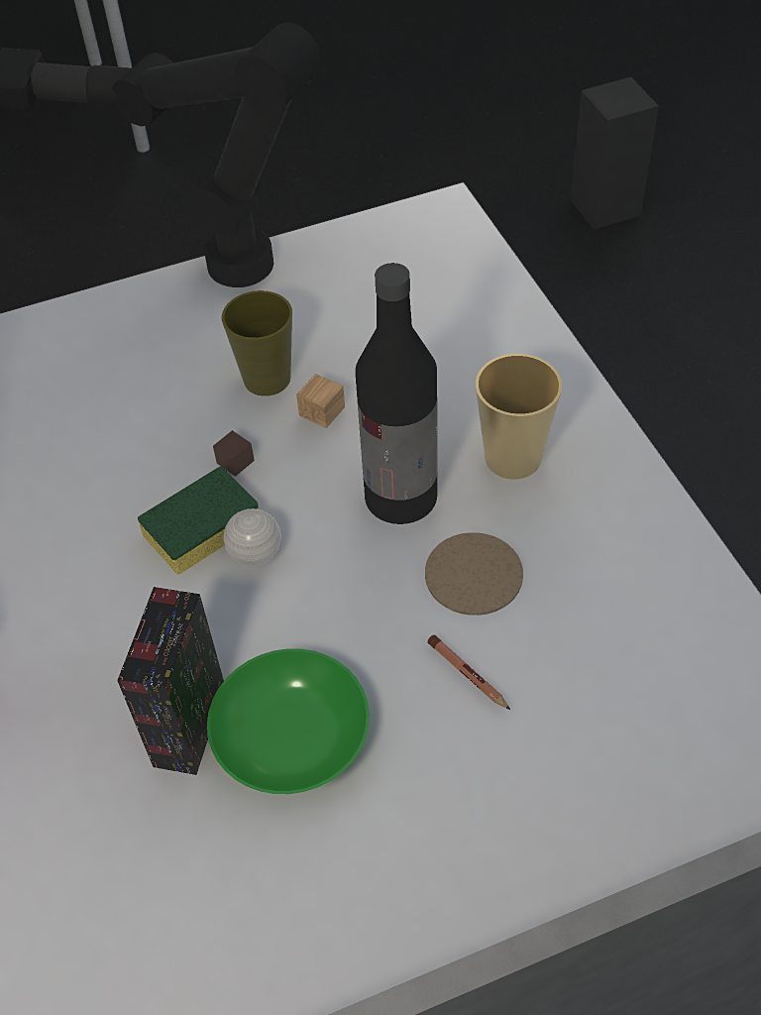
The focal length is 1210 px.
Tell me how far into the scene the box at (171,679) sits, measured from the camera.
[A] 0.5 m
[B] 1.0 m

B

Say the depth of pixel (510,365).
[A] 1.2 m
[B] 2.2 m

A

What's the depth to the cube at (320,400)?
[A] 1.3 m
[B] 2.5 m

A

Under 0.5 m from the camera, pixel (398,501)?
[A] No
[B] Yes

A

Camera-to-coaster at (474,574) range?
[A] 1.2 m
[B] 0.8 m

A

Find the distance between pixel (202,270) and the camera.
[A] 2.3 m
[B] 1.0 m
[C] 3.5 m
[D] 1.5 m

D

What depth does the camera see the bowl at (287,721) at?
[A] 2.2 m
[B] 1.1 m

B

